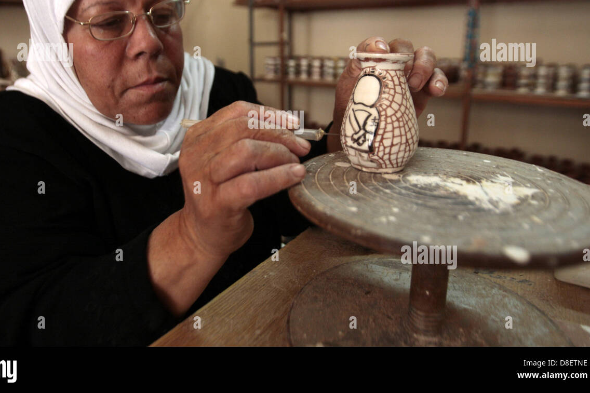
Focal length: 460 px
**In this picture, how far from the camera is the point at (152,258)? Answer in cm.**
The depth is 36.7 centimeters.

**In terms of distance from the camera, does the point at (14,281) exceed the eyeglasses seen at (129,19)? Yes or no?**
no

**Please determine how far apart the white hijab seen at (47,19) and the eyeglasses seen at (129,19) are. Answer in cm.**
9.7 centimeters or so.

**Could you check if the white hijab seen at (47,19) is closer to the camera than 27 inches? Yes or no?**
yes

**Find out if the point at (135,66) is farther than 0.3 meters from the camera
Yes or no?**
yes

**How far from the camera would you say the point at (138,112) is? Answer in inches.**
Roughly 19.6 inches from the viewpoint.

